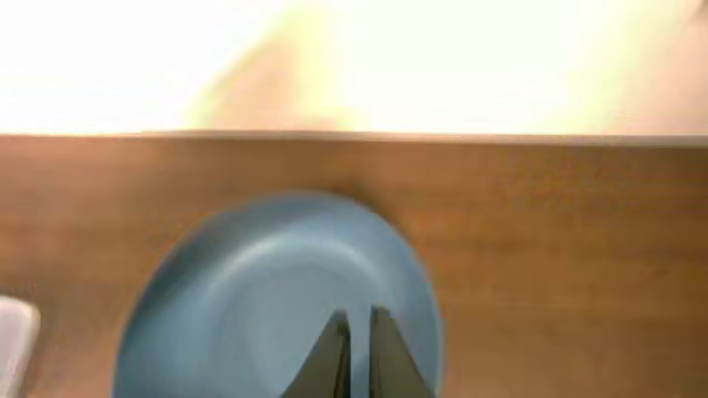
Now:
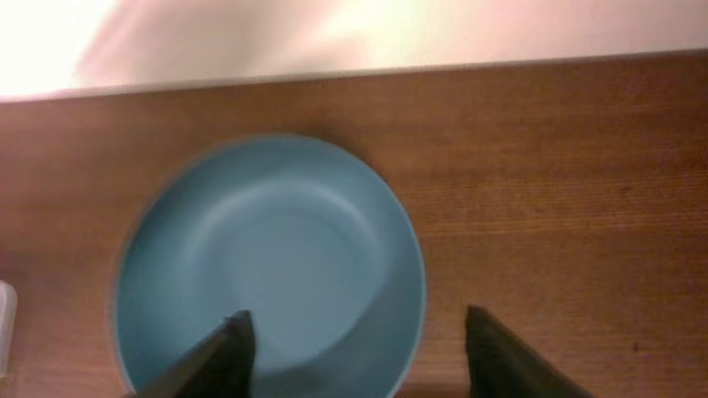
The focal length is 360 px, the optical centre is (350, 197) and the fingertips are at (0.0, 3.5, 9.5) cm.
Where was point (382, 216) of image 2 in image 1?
[399, 275]
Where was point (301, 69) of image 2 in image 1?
[336, 128]
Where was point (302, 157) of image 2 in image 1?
[330, 214]
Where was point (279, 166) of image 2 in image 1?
[306, 220]
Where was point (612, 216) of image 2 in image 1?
[644, 299]
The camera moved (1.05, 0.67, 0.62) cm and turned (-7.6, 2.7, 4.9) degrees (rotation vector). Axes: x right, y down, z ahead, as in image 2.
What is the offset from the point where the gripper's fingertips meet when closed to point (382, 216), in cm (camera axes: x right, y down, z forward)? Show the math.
Same point in image 1: (399, 275)
Lens distortion: small, but the parallax is too slight for a reliable depth
Depth by eye: about 26.5 cm
Right of the camera = (x - centre x) * depth / focal length = (382 - 350) * 26.5 / 360 = 2.4 cm
Down from the camera = (y - centre y) * depth / focal length = (216 - 197) * 26.5 / 360 = 1.4 cm
From the fingertips = (right, down, depth) - fingertips = (2.4, 1.4, 26.5) - (0.0, 3.5, 9.5) = (2.4, -2.1, 17.0) cm
Would closing now pinch that exact spot? no
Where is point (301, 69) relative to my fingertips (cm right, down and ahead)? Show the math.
Same point in image 1: (336, 128)
Lens distortion: small
Corrected for the turn = (336, 128) rotated by (7.6, -2.7, -4.9) degrees = (310, 79)
Parallax in y = 79 - 69 = 10 px
Pixels from centre = 79 - 197 = -118 px
Depth = (focal length * move down - pixels from centre * move ahead) / parallax = (360 * 0.67 - (-118) * 0.62) / 10 = (241.2 - (-73.16)) / 10 = 314.36 / 10 = 31.4 cm
Right of the camera = (x - centre x) * depth / focal length = (301 - 350) * 31.4 / 360 = -4.3 cm
Down from the camera = (y - centre y) * depth / focal length = (69 - 197) * 31.4 / 360 = -11.2 cm
From the fingertips = (right, down, depth) - fingertips = (-4.3, -11.2, 31.4) - (0.0, 3.5, 9.5) = (-4.3, -14.7, 21.9) cm
Would closing now pinch that exact spot? no
